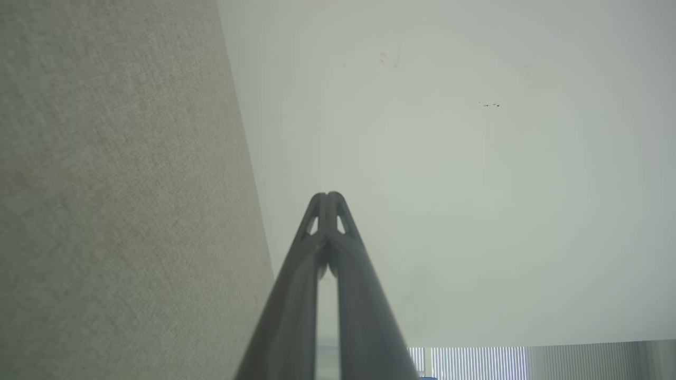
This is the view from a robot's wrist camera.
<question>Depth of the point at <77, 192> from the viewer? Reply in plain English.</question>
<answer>Looks like 5.3 inches.</answer>
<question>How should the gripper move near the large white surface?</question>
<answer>Move slowly and keep the fingertips clear of it to avoid scraping or marking it.</answer>
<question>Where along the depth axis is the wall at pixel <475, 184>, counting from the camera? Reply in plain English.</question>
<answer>Close to 27.5 inches.</answer>
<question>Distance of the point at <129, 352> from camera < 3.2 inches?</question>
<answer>nope</answer>
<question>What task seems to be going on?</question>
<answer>No clear task; the gripper is closed and empty.</answer>
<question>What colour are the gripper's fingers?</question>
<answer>The gripper's fingers are grey.</answer>
